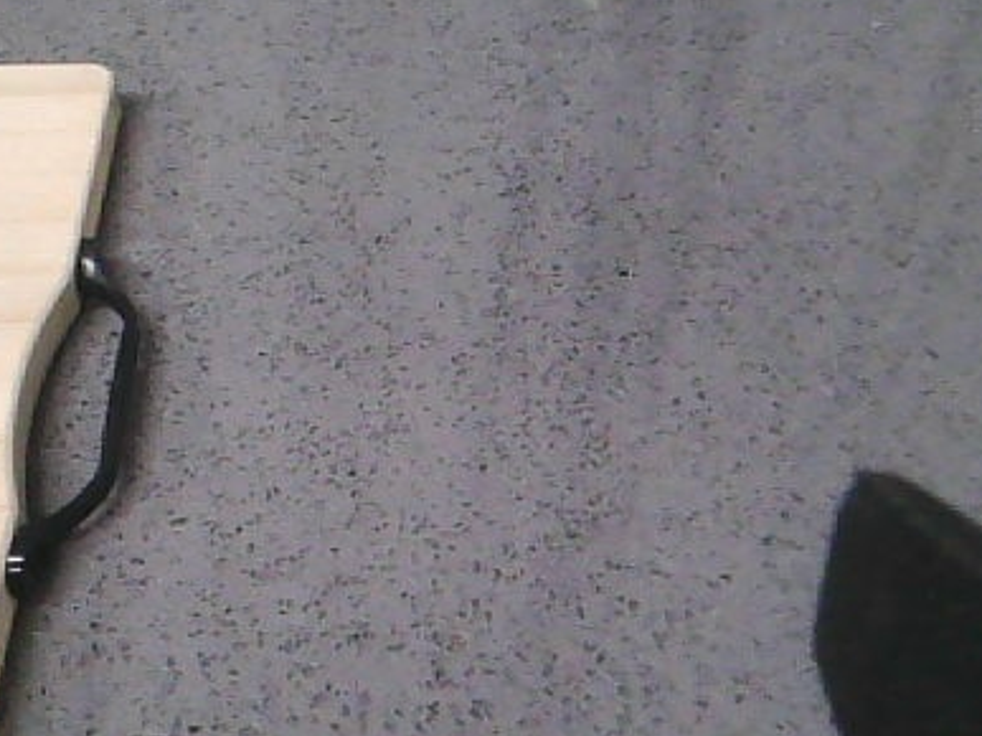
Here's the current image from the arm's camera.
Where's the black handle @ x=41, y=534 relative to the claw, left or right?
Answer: Hmm, left.
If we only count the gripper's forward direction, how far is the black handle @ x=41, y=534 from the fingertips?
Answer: 163 mm in the pointing direction.
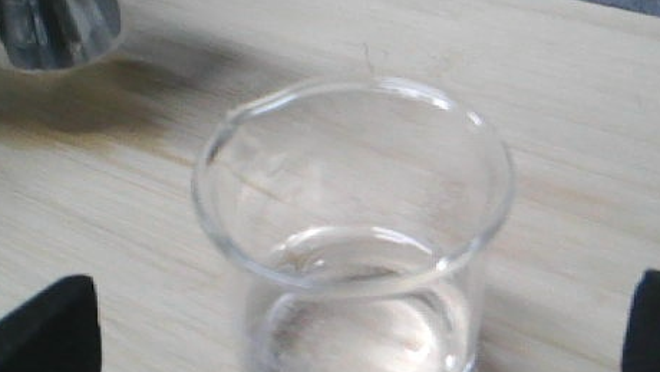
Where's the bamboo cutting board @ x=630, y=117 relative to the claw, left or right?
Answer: Hmm, right.
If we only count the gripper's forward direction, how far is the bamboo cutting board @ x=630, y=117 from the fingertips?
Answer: 103 mm in the pointing direction.
